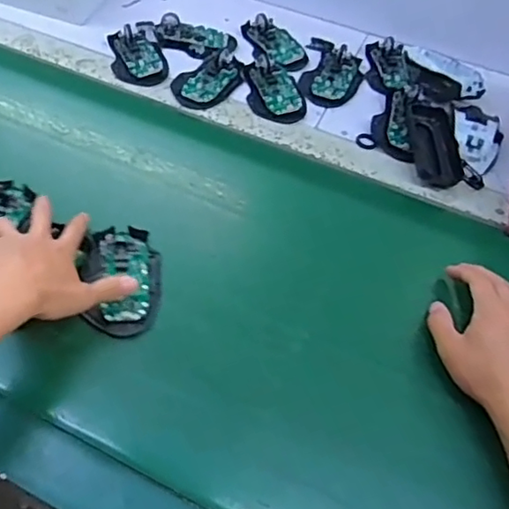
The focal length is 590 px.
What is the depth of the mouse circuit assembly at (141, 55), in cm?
80.4
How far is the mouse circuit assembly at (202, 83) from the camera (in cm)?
77.2
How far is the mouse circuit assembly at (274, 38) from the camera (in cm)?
83.0
